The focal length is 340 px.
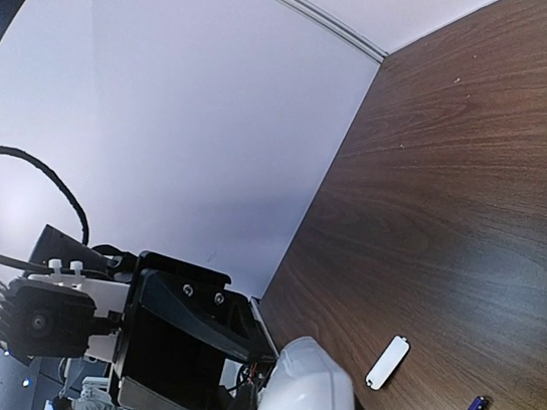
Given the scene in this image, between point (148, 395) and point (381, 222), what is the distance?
401 millimetres

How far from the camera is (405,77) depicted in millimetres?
620

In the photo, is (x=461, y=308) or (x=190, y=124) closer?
(x=461, y=308)

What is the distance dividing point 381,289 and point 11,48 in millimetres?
1005

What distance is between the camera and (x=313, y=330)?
50.3cm

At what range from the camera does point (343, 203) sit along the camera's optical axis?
2.047 ft

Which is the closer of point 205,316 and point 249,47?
point 205,316

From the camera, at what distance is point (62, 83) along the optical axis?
695 mm

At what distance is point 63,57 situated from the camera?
68.9cm

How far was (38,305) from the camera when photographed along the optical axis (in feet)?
0.426

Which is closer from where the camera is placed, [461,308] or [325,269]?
[461,308]

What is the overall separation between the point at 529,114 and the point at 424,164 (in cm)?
17.2

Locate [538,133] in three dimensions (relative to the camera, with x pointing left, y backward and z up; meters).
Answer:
(-0.263, -0.264, 0.075)

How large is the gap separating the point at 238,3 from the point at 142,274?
805mm

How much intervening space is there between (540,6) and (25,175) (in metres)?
1.061

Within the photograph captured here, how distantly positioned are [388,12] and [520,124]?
50.3cm

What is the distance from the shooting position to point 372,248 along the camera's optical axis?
0.462 m

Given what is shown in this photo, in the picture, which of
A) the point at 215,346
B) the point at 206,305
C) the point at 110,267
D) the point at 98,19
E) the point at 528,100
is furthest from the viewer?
the point at 98,19

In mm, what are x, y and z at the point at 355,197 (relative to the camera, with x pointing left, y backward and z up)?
(-144, -592, 14)

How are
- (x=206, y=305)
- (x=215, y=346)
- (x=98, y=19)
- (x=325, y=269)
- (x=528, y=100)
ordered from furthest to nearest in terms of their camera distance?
1. (x=98, y=19)
2. (x=325, y=269)
3. (x=528, y=100)
4. (x=206, y=305)
5. (x=215, y=346)

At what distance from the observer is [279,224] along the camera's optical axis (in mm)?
826

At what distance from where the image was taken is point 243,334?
0.166m

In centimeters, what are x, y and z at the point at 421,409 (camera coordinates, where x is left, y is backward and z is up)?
(-13.2, -24.9, -18.4)
